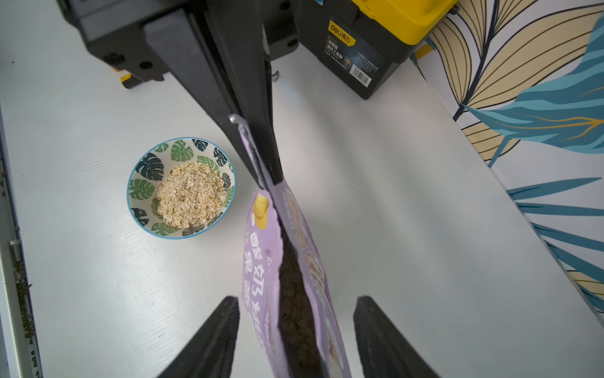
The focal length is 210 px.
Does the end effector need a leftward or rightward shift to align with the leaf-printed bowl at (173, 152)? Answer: left
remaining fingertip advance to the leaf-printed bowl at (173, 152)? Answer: 20.5 cm
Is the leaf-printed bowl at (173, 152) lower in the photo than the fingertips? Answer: no
